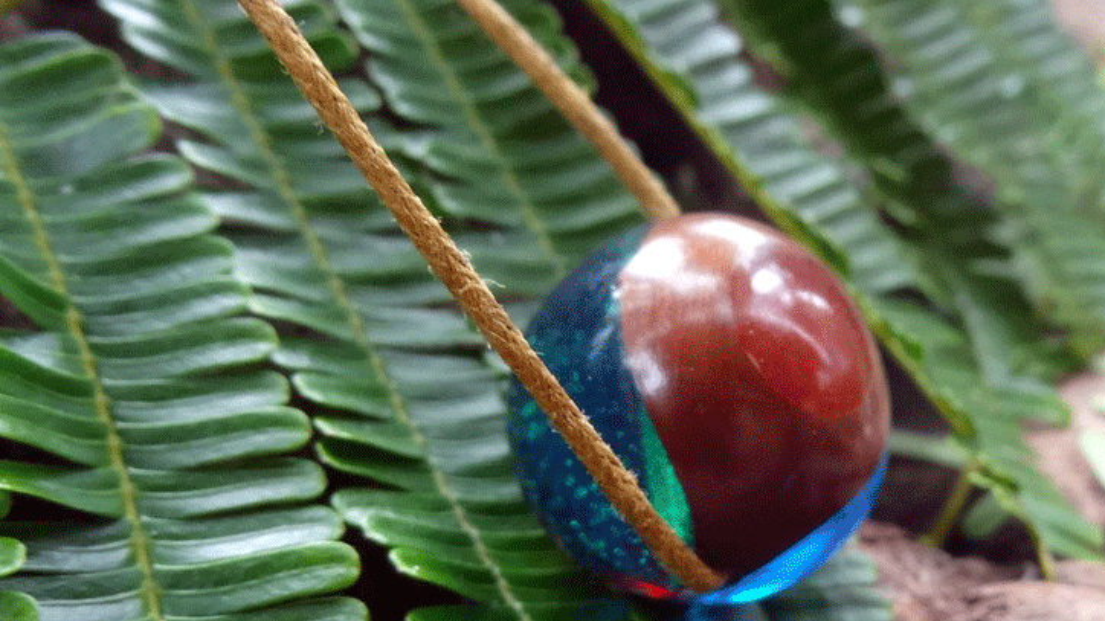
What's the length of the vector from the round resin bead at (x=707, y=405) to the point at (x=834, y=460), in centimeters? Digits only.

0.7

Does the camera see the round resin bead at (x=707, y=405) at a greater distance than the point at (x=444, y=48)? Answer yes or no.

no

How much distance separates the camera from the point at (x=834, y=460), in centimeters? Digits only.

8.5

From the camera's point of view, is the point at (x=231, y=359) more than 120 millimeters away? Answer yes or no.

no

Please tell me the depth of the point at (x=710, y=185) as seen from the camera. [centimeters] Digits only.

13.9

